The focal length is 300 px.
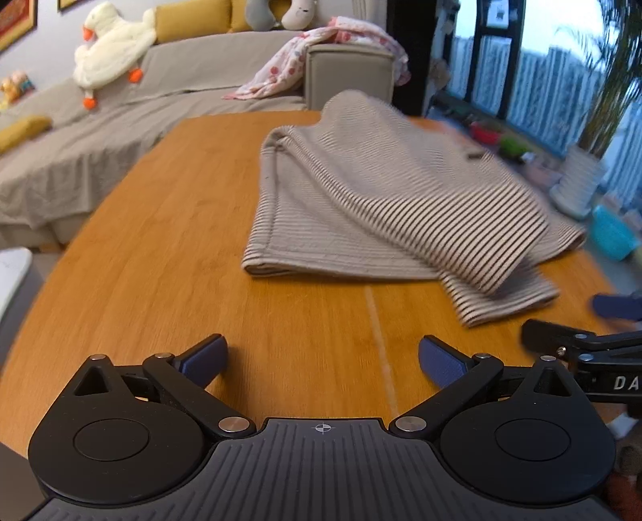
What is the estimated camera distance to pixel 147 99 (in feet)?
3.391

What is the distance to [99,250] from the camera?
209mm

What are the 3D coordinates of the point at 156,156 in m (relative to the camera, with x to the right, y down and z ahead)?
(-0.231, -0.151, 0.357)

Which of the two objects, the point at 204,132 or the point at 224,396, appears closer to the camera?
the point at 224,396

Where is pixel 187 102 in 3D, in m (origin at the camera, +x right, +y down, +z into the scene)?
(-0.468, -0.568, 0.868)

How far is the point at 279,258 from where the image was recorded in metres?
0.185

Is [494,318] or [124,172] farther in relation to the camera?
[124,172]

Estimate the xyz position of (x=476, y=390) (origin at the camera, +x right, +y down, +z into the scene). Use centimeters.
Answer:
(4.3, 3.5, 7.1)

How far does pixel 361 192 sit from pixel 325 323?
115 mm

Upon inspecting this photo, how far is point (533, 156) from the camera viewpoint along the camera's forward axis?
173.1cm

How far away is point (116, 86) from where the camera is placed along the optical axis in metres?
0.996

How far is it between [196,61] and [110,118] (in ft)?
1.527

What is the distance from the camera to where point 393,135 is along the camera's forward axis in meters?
0.293

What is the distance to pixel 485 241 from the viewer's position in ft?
0.534

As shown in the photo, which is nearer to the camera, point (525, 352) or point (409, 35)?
point (525, 352)

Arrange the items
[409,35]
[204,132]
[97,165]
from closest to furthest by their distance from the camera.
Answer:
1. [204,132]
2. [97,165]
3. [409,35]

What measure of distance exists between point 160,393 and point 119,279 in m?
0.151

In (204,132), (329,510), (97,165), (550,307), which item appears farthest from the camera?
(97,165)

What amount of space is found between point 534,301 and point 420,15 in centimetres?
135.2

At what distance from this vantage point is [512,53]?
183.7 cm

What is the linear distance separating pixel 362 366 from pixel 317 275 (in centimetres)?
7.0

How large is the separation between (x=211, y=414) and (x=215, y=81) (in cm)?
142.0

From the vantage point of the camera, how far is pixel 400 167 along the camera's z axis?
263 millimetres
